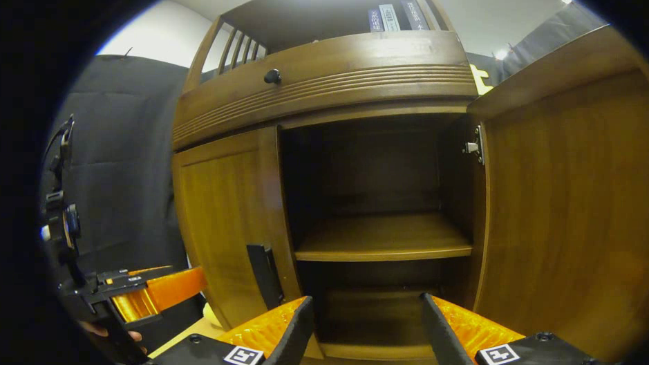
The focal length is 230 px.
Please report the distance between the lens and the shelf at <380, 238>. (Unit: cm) Estimated at 37.0 cm.
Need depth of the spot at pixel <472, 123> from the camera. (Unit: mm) It's about 238 mm away.
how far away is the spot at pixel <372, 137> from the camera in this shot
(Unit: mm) Somewhere near 624 mm.
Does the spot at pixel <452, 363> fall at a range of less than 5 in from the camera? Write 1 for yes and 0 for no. 1
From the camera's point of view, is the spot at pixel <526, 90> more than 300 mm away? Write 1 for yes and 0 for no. 0
